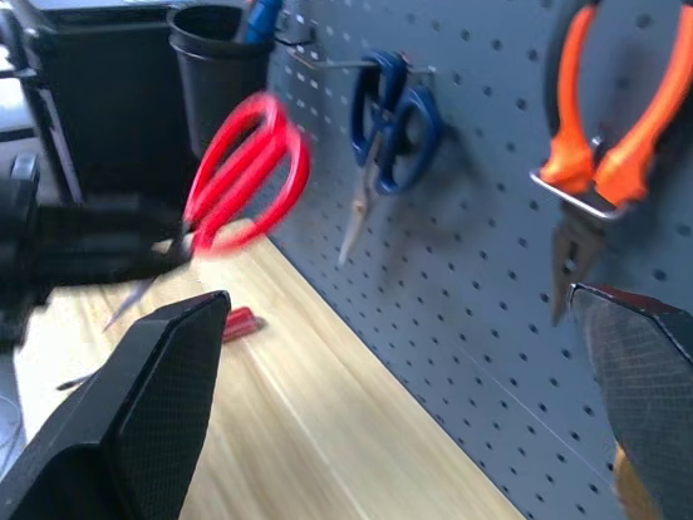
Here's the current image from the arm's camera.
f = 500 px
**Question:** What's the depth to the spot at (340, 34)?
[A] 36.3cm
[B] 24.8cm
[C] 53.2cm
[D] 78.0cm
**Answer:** A

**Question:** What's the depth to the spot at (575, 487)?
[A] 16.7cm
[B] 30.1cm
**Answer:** B

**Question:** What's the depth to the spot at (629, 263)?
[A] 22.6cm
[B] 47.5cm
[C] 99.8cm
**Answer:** A

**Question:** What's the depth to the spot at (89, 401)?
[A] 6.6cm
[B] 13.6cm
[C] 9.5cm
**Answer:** A

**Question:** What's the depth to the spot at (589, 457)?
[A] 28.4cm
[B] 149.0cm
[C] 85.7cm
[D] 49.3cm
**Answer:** A

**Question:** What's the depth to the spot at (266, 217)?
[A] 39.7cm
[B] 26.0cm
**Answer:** B

